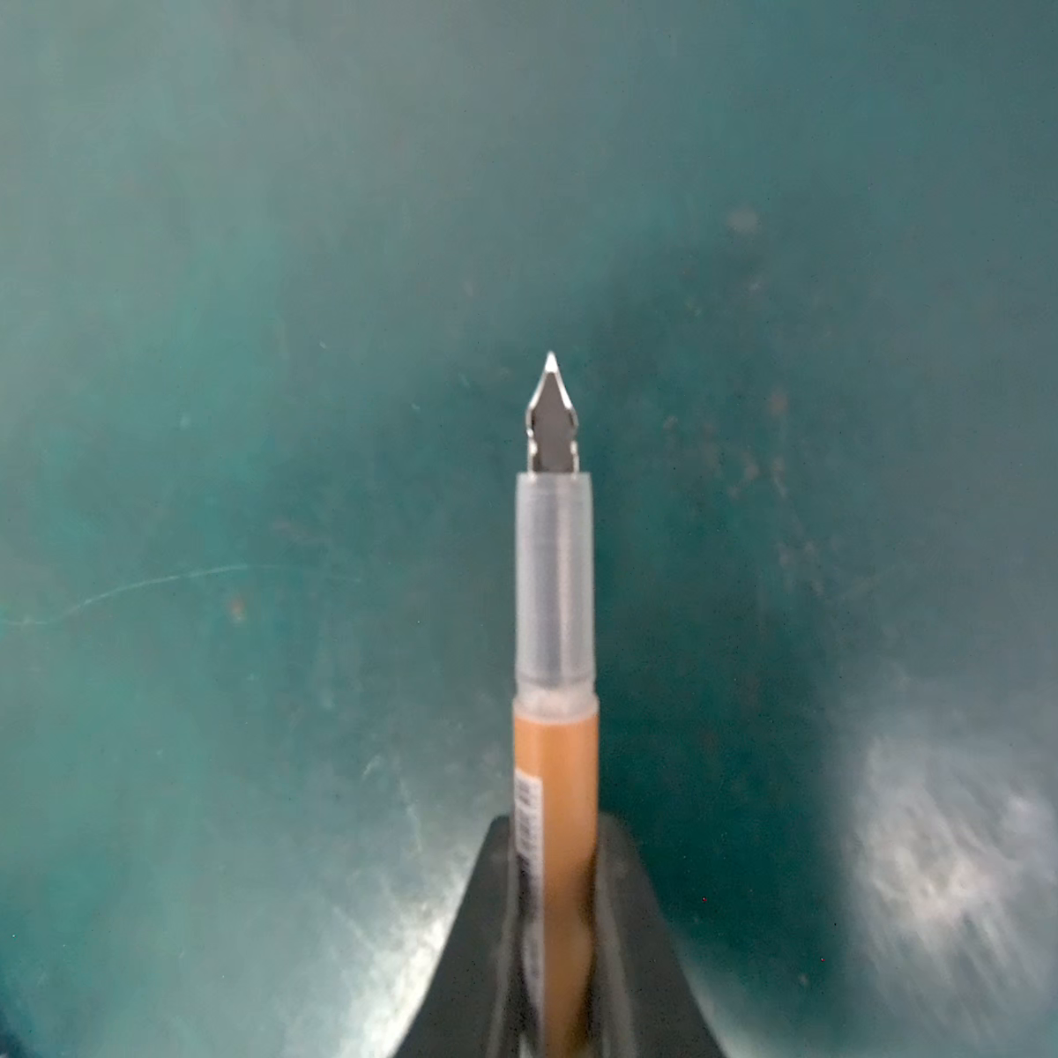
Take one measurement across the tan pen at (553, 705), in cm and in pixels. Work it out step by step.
Real size ~ 1.1 cm
Edges: (514, 705), (597, 705)
Size in pixels = 597 - 514 = 83 px
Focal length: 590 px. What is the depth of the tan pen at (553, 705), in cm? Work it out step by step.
Distance = focal length * real size / size in pixels = 590 * 1.1 / 83 = 7.8 cm
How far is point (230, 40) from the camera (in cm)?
11.6
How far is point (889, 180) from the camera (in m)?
0.09
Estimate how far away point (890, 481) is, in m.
0.09
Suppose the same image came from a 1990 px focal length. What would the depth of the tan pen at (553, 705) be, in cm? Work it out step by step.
Distance = focal length * real size / size in pixels = 1990 * 1.1 / 83 = 26.4 cm
